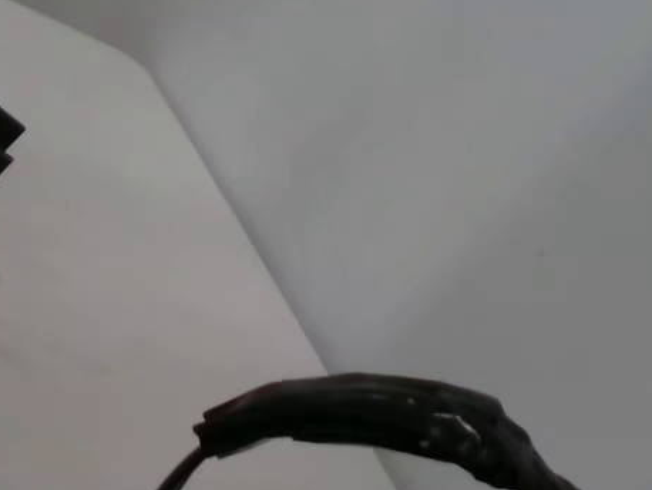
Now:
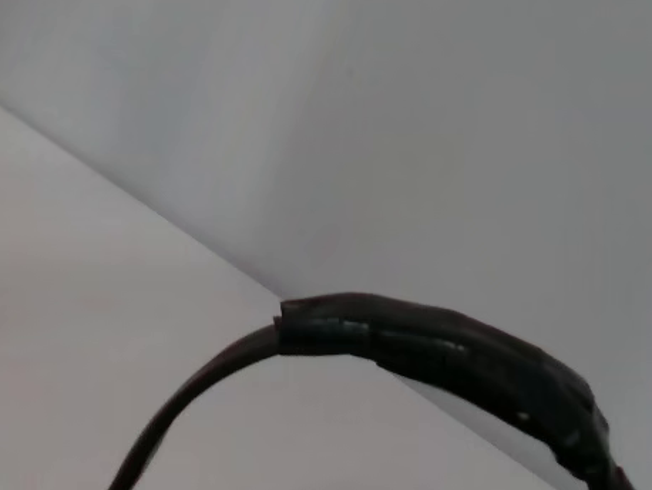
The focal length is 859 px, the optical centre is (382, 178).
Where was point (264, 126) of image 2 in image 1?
[421, 260]
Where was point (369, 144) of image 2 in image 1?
[531, 345]
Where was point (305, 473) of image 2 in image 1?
out of view
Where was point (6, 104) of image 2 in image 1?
[168, 95]
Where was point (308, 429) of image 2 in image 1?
out of view
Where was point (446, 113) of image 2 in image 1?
[634, 362]
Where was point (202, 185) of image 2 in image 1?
[332, 285]
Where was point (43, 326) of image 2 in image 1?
[133, 449]
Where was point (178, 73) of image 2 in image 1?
[352, 157]
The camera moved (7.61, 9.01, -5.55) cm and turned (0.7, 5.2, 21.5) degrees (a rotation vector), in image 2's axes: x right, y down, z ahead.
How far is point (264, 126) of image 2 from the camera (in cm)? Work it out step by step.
Same point in image 1: (421, 260)
Lens distortion: small
Corrected for the turn = (421, 260) rotated by (-0.7, -5.2, -21.5) degrees = (374, 265)
Parallax in y = 265 - 126 = 139 px
Pixels from centre = 265 - 178 = 87 px
Depth = (focal length * move down - pixels from centre * move ahead) / parallax = (859 * 9.01 - 87 * (-5.55)) / 139 = (7739.59 - (-482.85)) / 139 = 8222.44 / 139 = 59.2 cm
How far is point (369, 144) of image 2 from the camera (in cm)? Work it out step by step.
Same point in image 1: (531, 345)
Lens distortion: small
Corrected for the turn = (531, 345) rotated by (-0.7, -5.2, -21.5) degrees = (506, 302)
Parallax in y = 302 - 144 = 158 px
Pixels from centre = 302 - 178 = 124 px
Depth = (focal length * move down - pixels from centre * move ahead) / parallax = (859 * 9.01 - 124 * (-5.55)) / 158 = (7739.59 - (-688.2)) / 158 = 8427.79 / 158 = 53.3 cm
